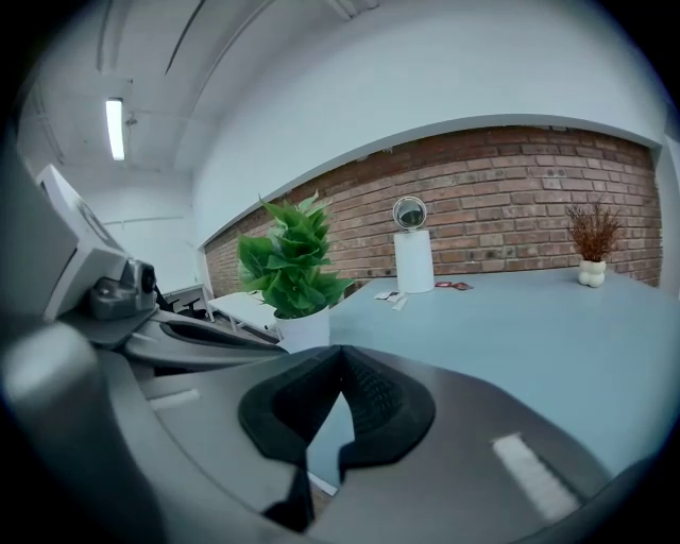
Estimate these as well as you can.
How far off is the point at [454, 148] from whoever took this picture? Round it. 53cm
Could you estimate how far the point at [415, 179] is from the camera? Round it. 66cm
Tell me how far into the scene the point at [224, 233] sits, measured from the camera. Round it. 185cm
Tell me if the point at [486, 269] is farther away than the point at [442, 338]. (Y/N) Y
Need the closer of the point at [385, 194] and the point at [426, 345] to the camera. The point at [426, 345]
